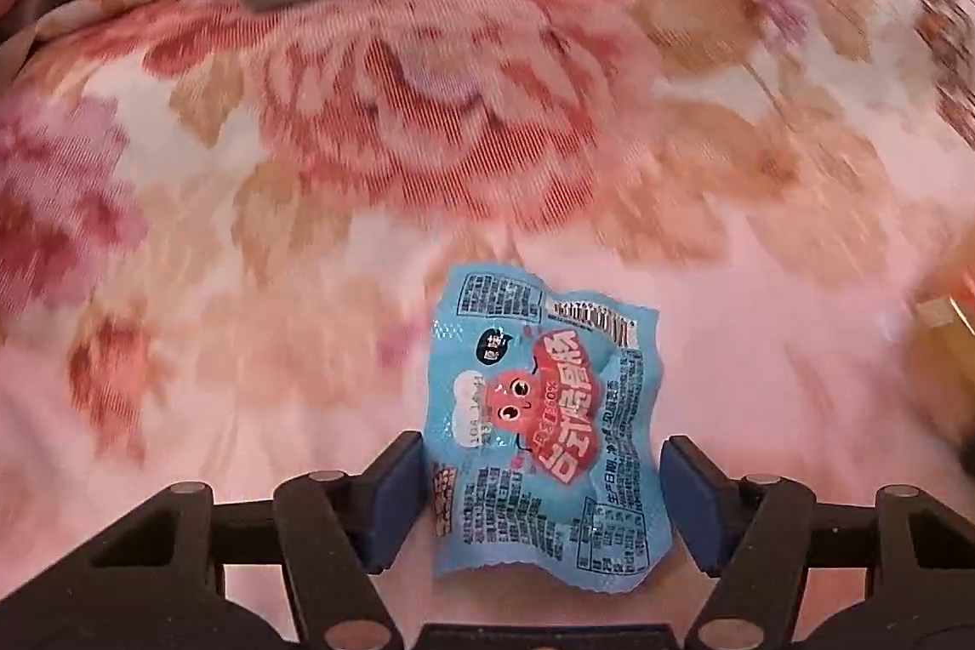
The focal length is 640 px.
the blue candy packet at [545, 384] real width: 2.1 inches.
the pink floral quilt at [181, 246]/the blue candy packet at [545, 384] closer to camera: The blue candy packet.
